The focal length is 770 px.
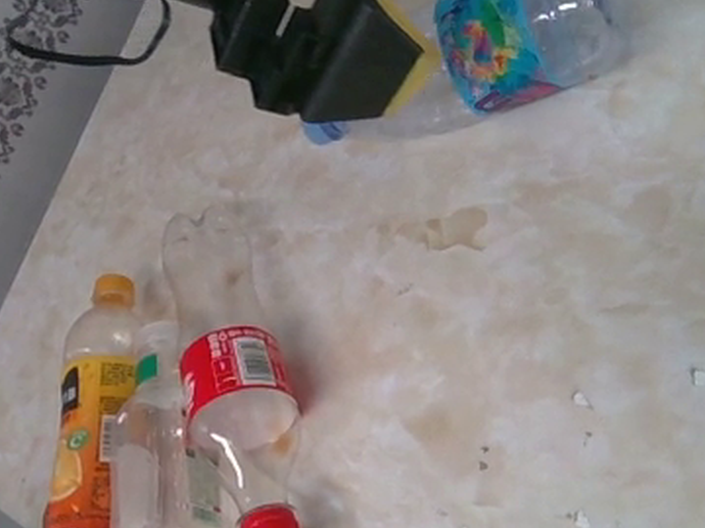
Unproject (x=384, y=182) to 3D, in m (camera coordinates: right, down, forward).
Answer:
(0.020, -0.051, 0.494)

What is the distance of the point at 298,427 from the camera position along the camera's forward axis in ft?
1.466

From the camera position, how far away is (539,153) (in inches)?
16.90

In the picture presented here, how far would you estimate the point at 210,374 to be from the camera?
42.0 cm

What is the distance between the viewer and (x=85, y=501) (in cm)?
44.7

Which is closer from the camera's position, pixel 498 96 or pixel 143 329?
pixel 498 96

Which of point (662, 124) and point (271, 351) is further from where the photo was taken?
point (271, 351)

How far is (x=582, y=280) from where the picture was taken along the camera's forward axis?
0.379m

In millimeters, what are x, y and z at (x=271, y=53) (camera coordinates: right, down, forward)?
(-35, -89, 333)

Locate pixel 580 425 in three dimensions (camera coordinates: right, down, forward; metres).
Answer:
(0.102, 0.073, 0.347)

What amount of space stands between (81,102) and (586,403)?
0.716m

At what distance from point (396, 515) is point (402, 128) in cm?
24.7

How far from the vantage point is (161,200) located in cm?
65.4

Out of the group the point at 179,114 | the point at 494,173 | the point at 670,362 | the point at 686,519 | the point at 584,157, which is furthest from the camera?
the point at 179,114

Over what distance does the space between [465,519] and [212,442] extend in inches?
5.71

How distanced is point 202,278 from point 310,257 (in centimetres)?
7.3

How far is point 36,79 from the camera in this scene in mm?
837

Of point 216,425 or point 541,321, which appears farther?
point 216,425

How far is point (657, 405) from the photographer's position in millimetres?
331

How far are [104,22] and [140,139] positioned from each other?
25.2 centimetres

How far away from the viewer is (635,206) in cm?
38.1

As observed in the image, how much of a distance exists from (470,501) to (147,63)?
23.19 inches

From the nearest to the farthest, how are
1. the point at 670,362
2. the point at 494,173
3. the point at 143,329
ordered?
1. the point at 670,362
2. the point at 494,173
3. the point at 143,329
